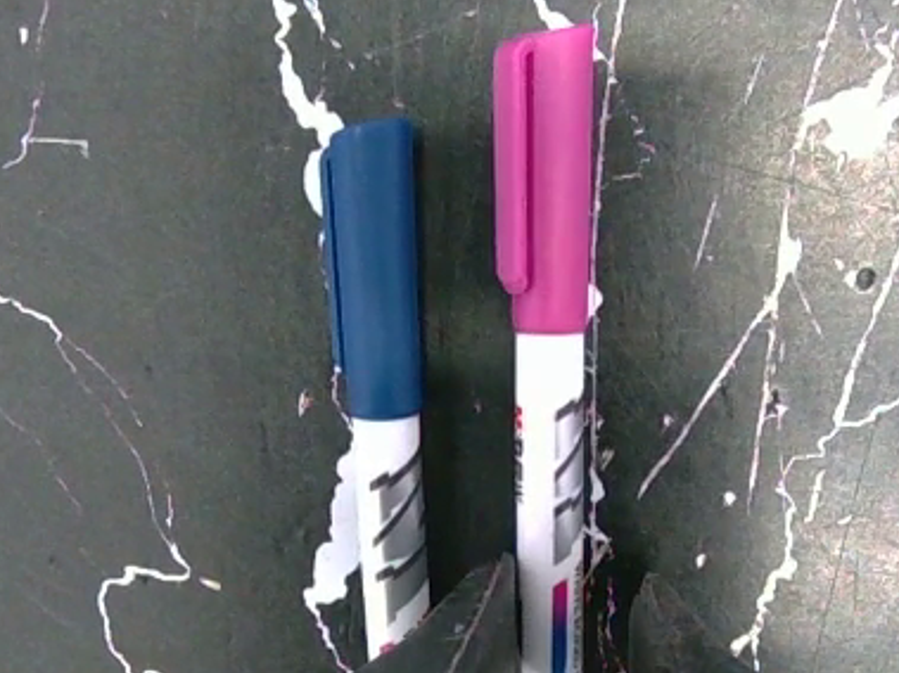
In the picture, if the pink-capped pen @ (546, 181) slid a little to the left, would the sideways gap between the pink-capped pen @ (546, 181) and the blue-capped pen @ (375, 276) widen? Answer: no
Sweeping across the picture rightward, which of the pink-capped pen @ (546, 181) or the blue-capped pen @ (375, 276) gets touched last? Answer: the pink-capped pen
